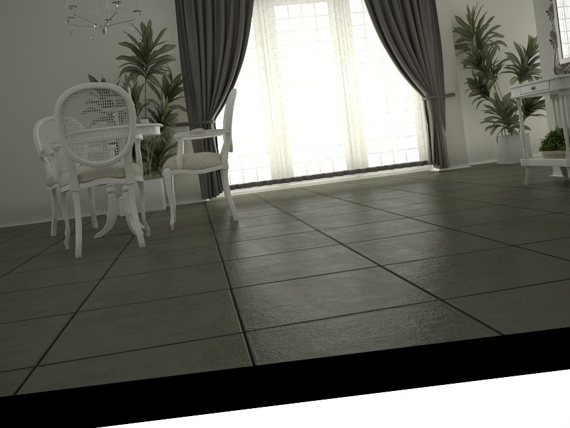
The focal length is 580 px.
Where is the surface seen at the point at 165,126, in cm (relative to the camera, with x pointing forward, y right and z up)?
(634, -131, 96)

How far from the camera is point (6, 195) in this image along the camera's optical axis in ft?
22.1

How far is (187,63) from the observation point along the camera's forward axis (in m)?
6.73

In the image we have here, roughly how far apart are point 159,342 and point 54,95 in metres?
5.75

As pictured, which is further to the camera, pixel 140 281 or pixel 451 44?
pixel 451 44

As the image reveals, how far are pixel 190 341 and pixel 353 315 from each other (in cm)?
49

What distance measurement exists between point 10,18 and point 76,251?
4268 mm

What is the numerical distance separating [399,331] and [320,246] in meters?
1.45

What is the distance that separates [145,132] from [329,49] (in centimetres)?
345

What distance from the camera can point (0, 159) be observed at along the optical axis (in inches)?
263

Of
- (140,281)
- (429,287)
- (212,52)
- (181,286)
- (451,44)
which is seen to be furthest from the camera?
(451,44)

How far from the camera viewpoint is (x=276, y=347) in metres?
1.60

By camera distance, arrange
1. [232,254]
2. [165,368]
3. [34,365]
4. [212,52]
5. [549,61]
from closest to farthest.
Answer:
[165,368], [34,365], [232,254], [549,61], [212,52]

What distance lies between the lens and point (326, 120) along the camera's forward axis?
23.4 feet

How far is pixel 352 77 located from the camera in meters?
7.19

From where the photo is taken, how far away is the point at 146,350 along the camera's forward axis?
1704 millimetres

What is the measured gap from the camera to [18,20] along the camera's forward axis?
6.57 metres

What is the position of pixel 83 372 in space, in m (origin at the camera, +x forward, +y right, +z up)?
(1.58, -0.53, -0.41)

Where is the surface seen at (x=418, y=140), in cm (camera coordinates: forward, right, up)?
(736, 169, 92)

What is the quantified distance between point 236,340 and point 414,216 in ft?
7.43

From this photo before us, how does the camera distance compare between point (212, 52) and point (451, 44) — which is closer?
point (212, 52)

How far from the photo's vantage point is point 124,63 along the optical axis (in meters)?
6.25

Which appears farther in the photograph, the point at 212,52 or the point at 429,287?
the point at 212,52
